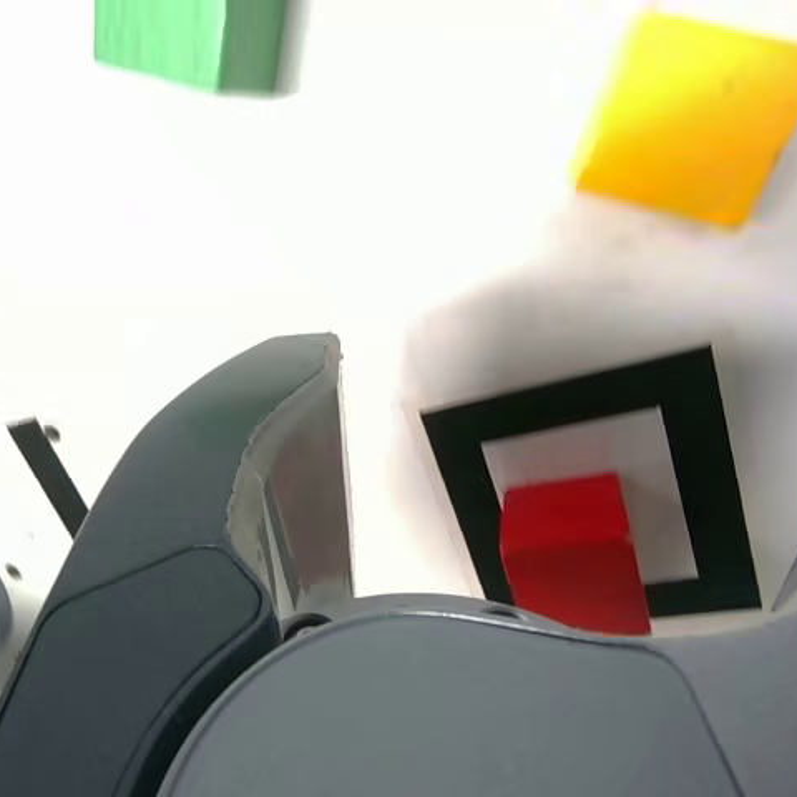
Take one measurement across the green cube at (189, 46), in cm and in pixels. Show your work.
True size ≈ 5.5 cm
Endpoints: (95, 46), (281, 46)
Apparent size = 281 - 95 = 186 px
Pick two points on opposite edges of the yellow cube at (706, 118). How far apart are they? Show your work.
True size ≈ 4.0 cm
Endpoints: (609, 93), (787, 140)
Apparent size = sqrt((787 - 609)^2 + (140 - 93)^2) = 184 px
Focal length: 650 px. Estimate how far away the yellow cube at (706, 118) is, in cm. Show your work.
Depth = focal length * true size / apparent size = 650 * 4.0 / 184 = 14.1 cm
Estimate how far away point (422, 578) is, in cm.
27.1
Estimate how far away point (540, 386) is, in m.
0.223
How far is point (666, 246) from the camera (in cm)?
19.4
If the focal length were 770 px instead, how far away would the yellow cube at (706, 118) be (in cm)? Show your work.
Depth = focal length * true size / apparent size = 770 * 4.0 / 184 = 16.7 cm
